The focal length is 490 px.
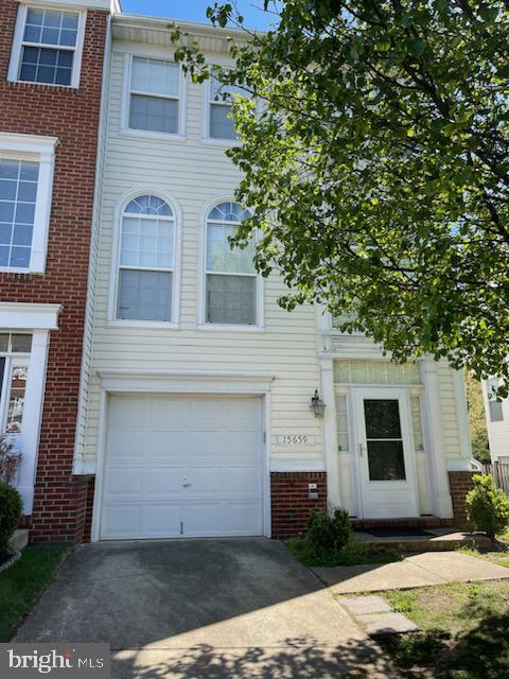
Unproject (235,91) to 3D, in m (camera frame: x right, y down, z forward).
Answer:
(-0.36, -4.87, 9.72)

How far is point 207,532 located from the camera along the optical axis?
7969mm

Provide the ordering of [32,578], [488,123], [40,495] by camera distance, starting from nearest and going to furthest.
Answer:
[488,123] < [32,578] < [40,495]

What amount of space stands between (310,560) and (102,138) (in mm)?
7558

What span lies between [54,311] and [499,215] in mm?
5926

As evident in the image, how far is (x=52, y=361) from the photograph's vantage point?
7.21m

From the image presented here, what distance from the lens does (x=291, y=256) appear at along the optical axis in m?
5.25

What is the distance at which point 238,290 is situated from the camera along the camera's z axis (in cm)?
889

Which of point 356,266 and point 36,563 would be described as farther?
point 36,563

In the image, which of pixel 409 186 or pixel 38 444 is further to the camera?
pixel 38 444

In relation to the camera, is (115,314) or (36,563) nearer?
(36,563)

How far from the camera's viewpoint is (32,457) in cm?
679

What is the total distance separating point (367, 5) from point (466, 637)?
5.20 m

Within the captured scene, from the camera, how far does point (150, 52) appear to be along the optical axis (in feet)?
31.0

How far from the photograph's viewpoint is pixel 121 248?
339 inches

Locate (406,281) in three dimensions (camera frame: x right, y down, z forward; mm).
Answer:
(1678, -637, 5449)

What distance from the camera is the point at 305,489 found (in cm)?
812

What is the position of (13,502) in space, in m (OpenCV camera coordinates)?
(-2.81, 1.90, 5.76)

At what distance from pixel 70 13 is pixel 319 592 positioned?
400 inches

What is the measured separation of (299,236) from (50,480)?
4.85m

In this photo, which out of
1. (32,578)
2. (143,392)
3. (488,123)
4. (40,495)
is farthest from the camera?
(143,392)

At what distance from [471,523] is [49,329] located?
7431mm

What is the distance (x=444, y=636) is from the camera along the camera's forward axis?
4.38m
